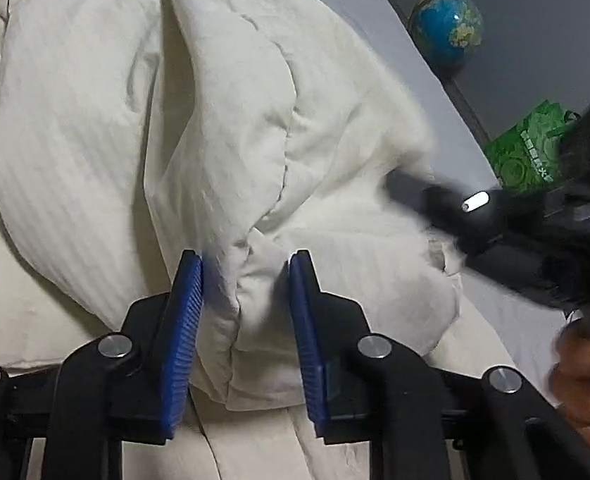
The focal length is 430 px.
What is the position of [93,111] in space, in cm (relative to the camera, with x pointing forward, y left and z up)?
(16.4, 8.6, 5.3)

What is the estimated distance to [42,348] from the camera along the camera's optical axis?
178 millimetres

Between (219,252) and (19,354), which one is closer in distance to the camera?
(219,252)

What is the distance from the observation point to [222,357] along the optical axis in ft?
0.450

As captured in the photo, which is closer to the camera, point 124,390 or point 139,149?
point 124,390

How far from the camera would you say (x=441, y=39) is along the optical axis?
144.5 cm

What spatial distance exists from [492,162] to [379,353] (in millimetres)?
1606

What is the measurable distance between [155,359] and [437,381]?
51mm

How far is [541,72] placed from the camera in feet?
4.757

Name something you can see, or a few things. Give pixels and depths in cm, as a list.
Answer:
- green bag [531, 149]: 135.6 cm
- cream garment [123, 149]: 16.5 cm
- globe [450, 29]: 141.0 cm

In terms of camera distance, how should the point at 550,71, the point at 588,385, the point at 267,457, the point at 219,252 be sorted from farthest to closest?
the point at 550,71 > the point at 267,457 > the point at 588,385 > the point at 219,252

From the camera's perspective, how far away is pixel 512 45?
1.538 metres

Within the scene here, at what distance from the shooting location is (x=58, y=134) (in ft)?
0.540

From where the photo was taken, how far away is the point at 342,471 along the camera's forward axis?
228mm

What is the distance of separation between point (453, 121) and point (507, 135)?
0.933 m

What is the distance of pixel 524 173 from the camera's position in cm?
138.4

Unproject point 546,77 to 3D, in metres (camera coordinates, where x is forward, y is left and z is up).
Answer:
(1.437, -1.034, 0.592)
